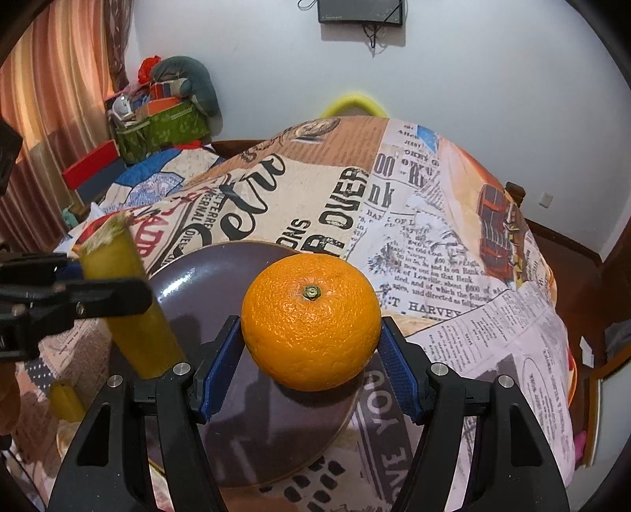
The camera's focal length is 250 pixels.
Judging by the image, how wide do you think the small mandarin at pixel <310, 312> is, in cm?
5.9
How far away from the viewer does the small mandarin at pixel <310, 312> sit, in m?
0.091
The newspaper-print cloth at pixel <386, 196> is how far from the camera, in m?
0.315
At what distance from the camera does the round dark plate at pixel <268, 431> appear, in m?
0.120
